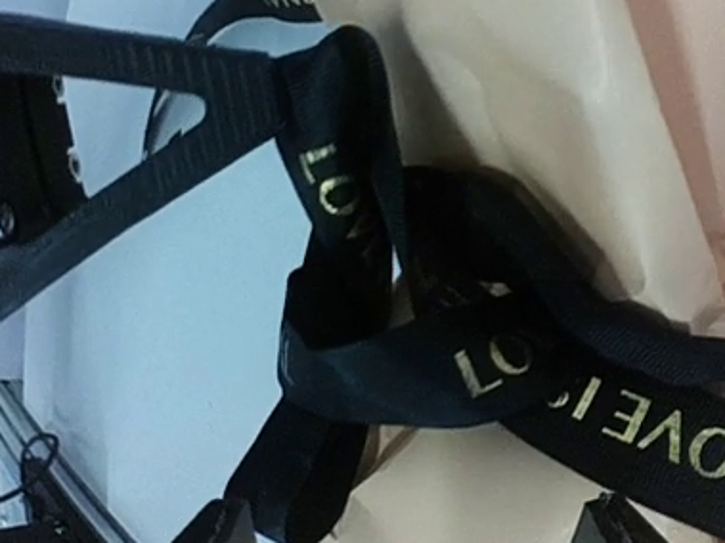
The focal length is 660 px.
Question: Which is closer to the camera if you compare the spot at [546, 39] and the spot at [402, 29]? Reply in plain English.
Answer: The closer one is the spot at [546, 39].

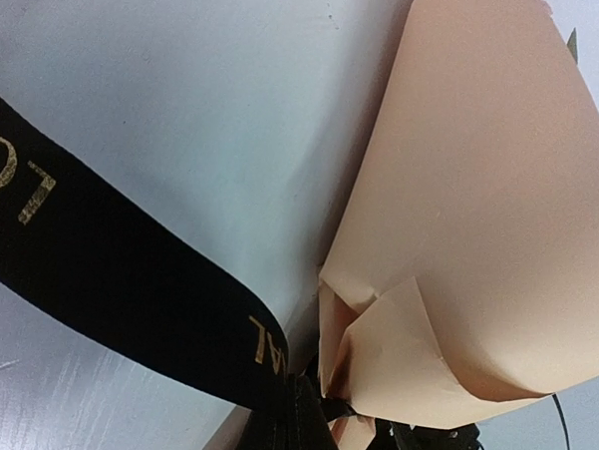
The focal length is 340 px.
Question: Which is closer to the camera if you compare the spot at [307, 123] and the spot at [237, 51]? Reply in plain English.
Answer: The closer one is the spot at [237, 51].

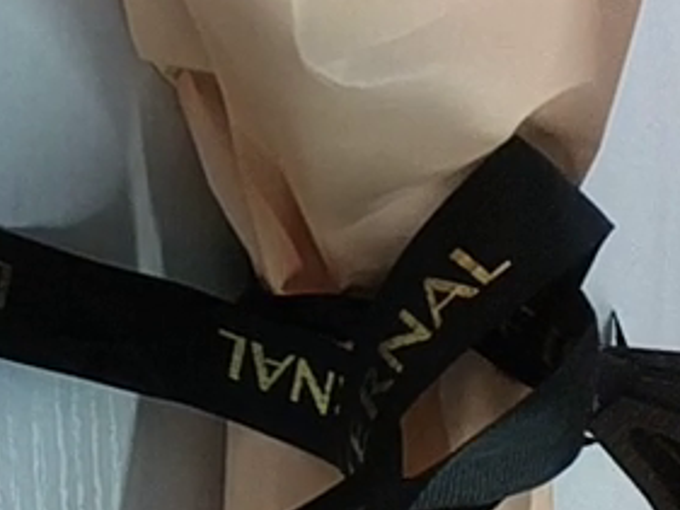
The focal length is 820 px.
Question: Which is closer to the camera if you compare the spot at [277, 90] and the spot at [267, 433]? Reply in plain English.
Answer: The closer one is the spot at [277, 90].

